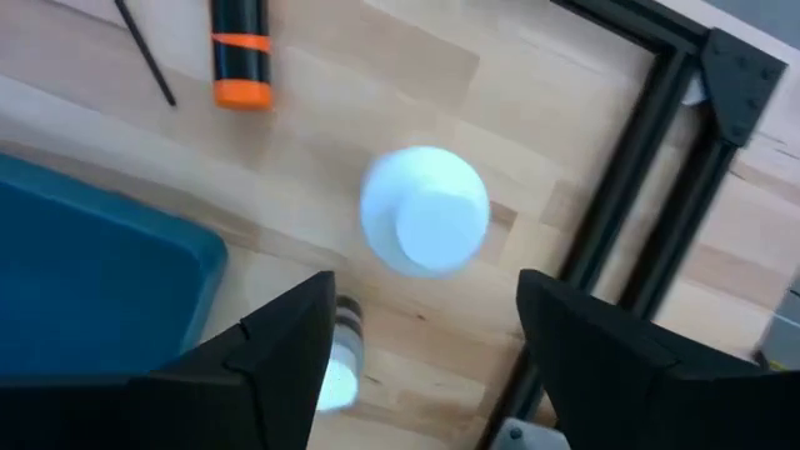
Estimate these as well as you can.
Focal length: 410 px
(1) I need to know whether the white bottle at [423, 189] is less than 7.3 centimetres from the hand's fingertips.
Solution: yep
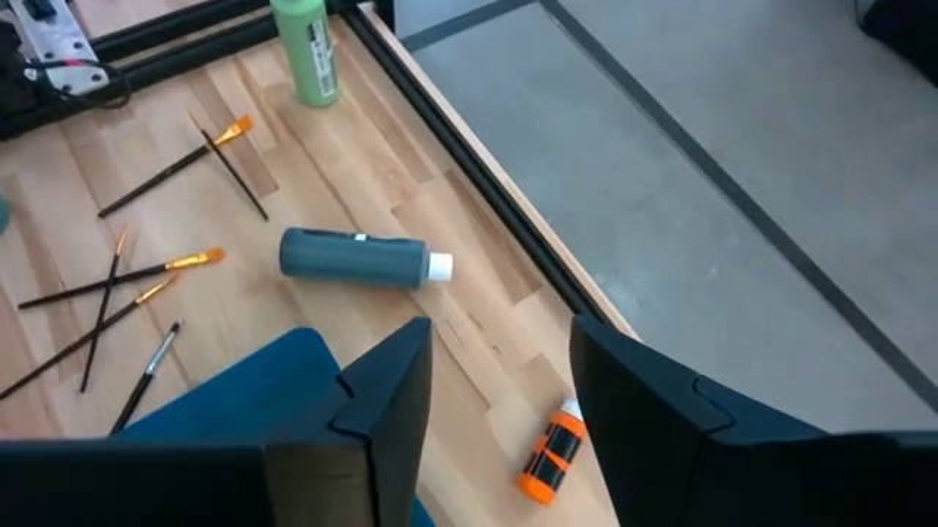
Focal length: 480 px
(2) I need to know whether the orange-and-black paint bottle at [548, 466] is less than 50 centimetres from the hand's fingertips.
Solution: yep
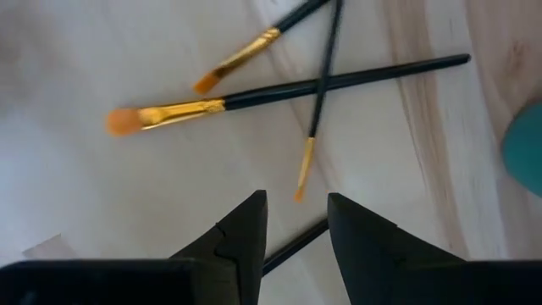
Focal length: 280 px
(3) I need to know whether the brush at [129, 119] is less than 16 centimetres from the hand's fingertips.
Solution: yep
